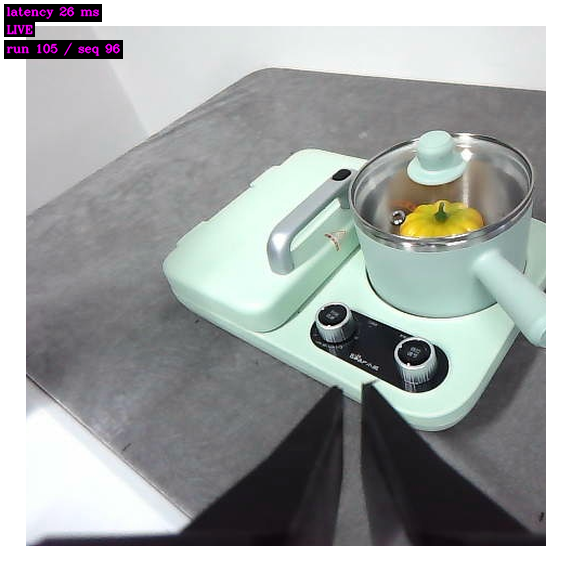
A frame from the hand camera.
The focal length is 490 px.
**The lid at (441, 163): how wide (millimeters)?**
Roughly 95 millimetres.

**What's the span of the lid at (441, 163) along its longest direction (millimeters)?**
I'd put the lid at (441, 163) at 151 millimetres.

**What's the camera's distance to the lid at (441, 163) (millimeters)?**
Maybe 391 millimetres.

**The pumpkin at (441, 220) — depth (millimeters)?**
The camera is 441 millimetres from the pumpkin at (441, 220).

